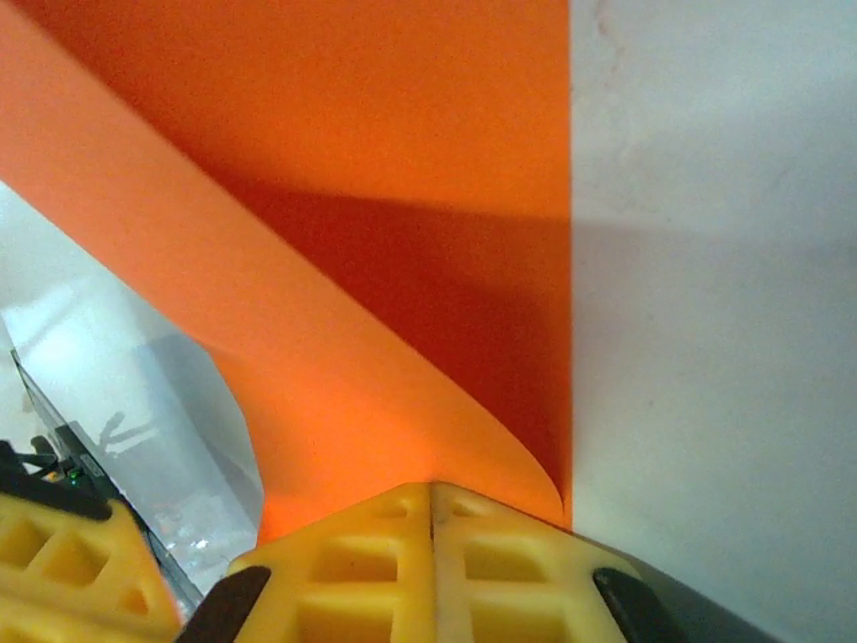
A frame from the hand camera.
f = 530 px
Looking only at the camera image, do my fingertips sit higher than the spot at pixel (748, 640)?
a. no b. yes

b.

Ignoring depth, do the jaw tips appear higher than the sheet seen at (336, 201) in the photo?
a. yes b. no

b.

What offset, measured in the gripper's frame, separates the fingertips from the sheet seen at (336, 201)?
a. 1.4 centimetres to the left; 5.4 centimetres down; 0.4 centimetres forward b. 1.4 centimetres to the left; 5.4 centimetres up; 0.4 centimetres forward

b.

